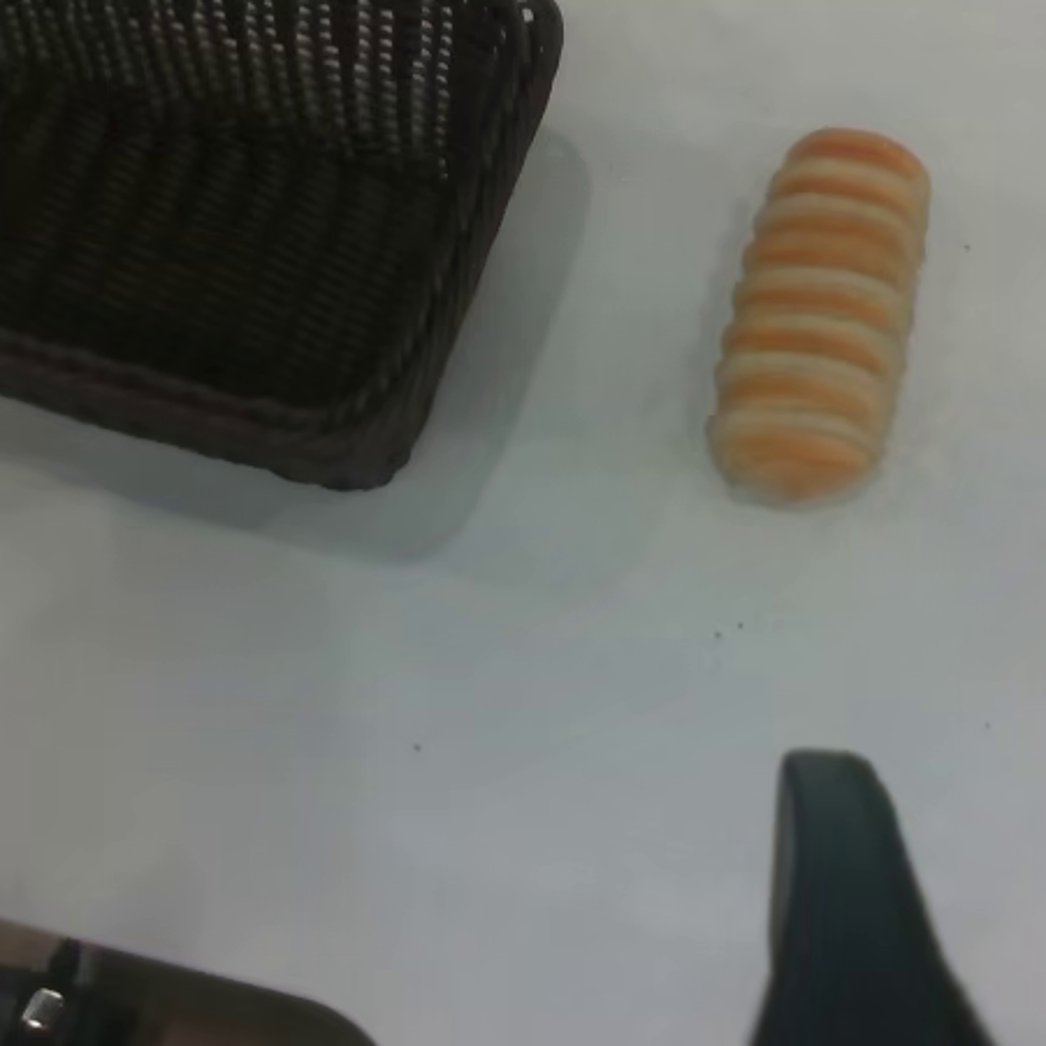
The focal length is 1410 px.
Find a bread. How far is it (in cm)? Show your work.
Pixel: (819, 311)
Endpoints: (785, 502), (859, 131)
Size in the image = sqrt((859 - 785)**2 + (502 - 131)**2) = 378 px
Real size ~ 14.1 cm
Depth = focal length * real size / size in the image = 1410 * 14.1 / 378 = 52.6 cm
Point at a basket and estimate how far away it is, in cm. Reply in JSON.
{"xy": [156, 163], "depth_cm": 57.6}
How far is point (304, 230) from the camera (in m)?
0.56
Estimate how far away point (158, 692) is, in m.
0.51
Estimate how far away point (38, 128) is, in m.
0.59
